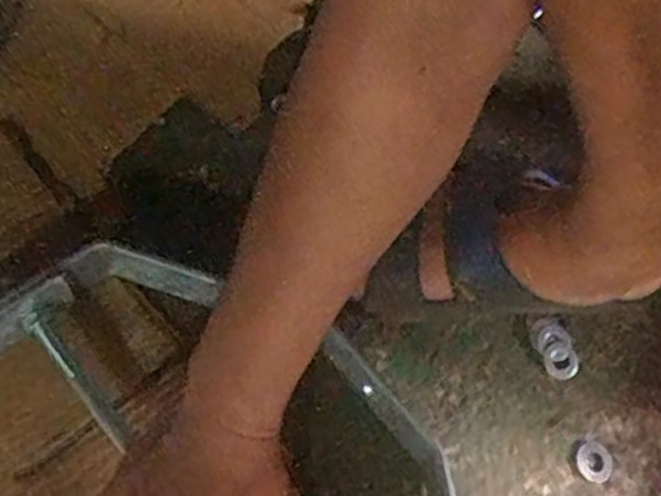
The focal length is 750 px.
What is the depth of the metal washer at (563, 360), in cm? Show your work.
Endpoints: (561, 340), (561, 380)
True size ≈ 2.9 cm
Apparent size = 380 - 340 = 40 px
Depth = focal length * true size / apparent size = 750 * 2.9 / 40 = 54.4 cm
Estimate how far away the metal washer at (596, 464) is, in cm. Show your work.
Endpoints: (594, 440), (594, 483)
True size ≈ 2.9 cm
Apparent size = 483 - 440 = 43 px
Depth = focal length * true size / apparent size = 750 * 2.9 / 43 = 50.6 cm
